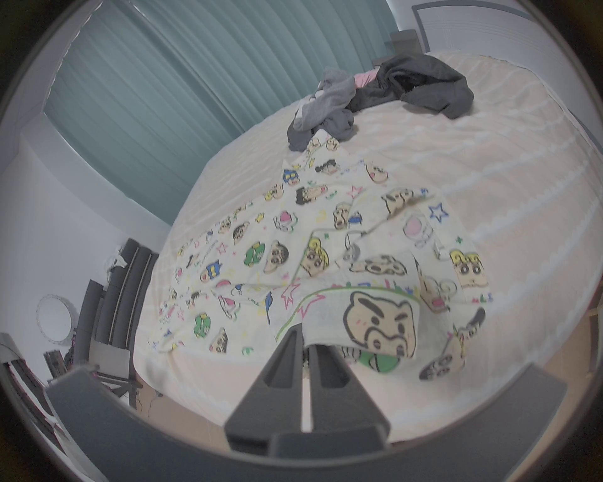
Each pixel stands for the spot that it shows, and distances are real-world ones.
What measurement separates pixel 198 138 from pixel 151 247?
4.589 ft

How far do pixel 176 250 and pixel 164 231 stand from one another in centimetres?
189.1

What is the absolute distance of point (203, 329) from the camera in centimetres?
22.4

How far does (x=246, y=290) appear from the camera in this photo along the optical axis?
220 mm

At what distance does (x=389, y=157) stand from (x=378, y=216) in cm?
13.8

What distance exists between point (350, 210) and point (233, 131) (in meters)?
1.499

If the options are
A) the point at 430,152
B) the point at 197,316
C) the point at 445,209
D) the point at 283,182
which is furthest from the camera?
the point at 283,182

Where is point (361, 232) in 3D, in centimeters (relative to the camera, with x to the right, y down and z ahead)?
(7.3, -1.1, 19.1)

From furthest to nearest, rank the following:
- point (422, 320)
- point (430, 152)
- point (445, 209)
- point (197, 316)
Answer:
point (197, 316) > point (430, 152) > point (445, 209) > point (422, 320)

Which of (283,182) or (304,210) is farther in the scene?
(283,182)

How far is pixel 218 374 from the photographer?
7.12 inches

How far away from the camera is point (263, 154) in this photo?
1.724 feet

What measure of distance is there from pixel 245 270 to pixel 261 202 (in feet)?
0.496

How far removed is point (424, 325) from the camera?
10.2 cm

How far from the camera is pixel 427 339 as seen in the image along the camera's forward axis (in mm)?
93

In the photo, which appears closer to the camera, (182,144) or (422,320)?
(422,320)

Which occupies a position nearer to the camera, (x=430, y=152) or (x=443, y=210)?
(x=443, y=210)

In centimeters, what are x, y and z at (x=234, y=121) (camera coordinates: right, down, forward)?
(-56.4, -101.9, 113.0)

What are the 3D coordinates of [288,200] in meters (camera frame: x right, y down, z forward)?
(-0.023, -0.076, 0.299)

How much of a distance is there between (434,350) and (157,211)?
8.418ft

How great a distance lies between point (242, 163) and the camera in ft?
1.954

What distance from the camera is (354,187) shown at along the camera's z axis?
0.772 feet

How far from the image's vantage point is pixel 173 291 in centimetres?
35.1
